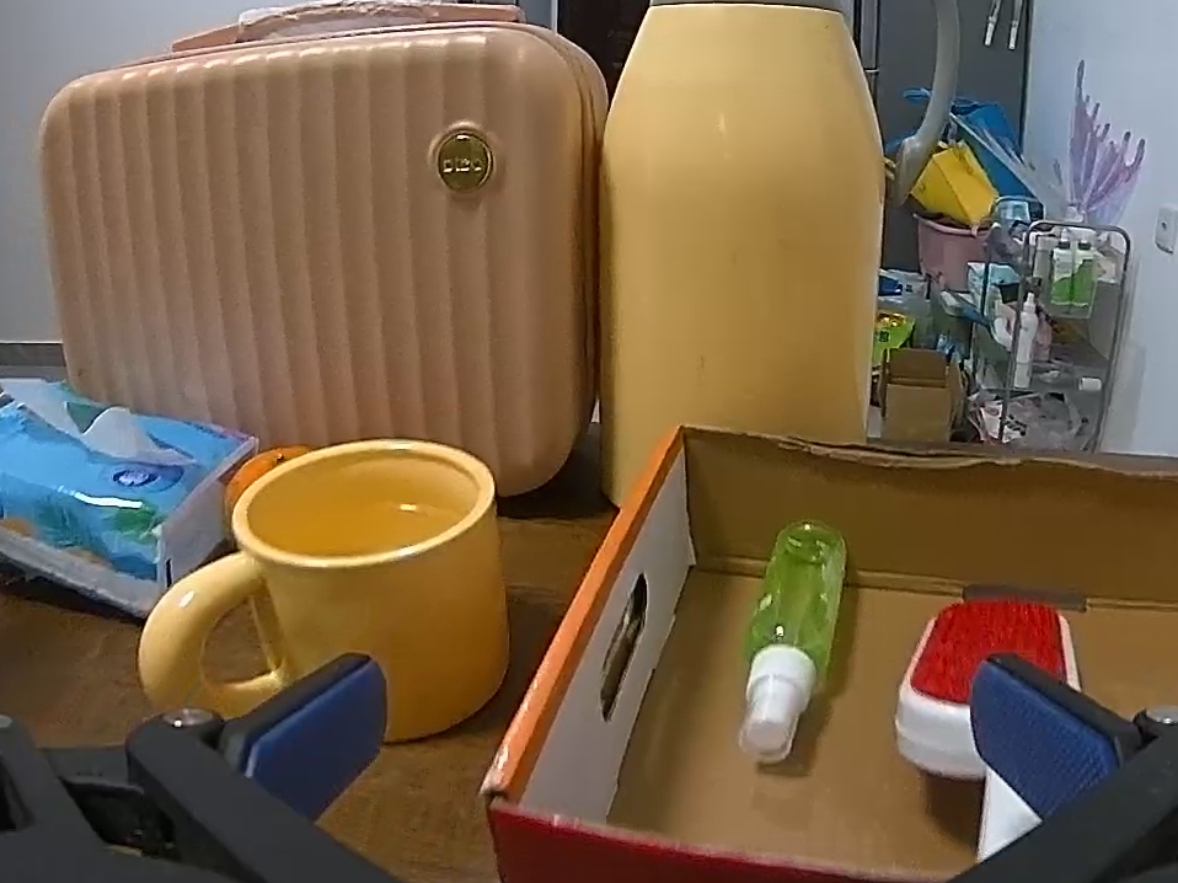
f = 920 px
Wider than 0.7in? I mean the translucent green plastic bottle located at <791, 633>.
Yes
